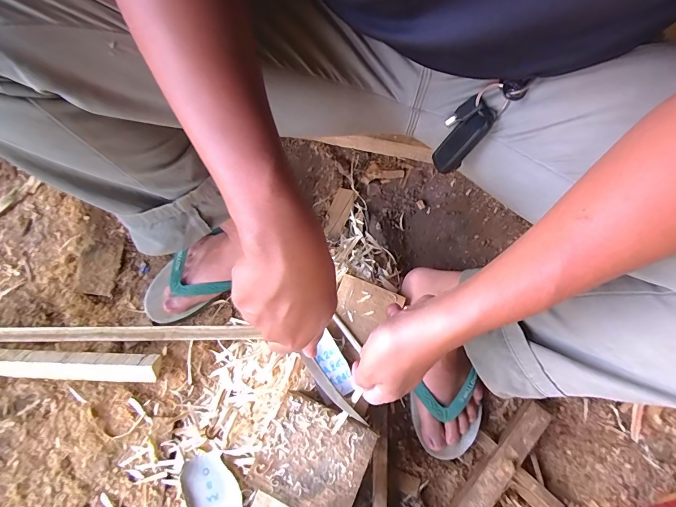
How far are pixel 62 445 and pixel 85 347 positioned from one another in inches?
5.14

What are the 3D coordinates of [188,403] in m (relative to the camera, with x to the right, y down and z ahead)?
(-0.208, 0.209, 0.501)

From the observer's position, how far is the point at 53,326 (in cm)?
56.4

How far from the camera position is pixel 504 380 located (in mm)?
403

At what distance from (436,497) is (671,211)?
0.470 meters

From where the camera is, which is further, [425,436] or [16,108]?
[425,436]

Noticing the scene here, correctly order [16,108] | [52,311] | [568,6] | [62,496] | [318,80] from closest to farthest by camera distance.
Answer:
[568,6], [16,108], [318,80], [62,496], [52,311]

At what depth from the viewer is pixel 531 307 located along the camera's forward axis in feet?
0.813

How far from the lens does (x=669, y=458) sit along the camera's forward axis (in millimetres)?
516

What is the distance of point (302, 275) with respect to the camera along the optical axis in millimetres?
262

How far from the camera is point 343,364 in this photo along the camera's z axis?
47.7 cm

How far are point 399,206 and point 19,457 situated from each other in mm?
661

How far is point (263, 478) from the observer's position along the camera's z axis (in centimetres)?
39.4

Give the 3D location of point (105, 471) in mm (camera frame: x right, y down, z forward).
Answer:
(-312, 292, 482)

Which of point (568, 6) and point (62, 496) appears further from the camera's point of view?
point (62, 496)

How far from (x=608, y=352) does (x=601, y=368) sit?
0.021 meters

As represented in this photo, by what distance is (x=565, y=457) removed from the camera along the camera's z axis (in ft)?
1.682

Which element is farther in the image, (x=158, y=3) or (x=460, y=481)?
(x=460, y=481)

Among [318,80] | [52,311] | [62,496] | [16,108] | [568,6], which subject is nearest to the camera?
[568,6]

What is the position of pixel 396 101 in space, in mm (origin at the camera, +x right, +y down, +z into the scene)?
(60, -158, 375)

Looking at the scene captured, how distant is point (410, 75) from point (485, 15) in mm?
133

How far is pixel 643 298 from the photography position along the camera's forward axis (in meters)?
0.288

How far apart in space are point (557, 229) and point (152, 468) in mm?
550
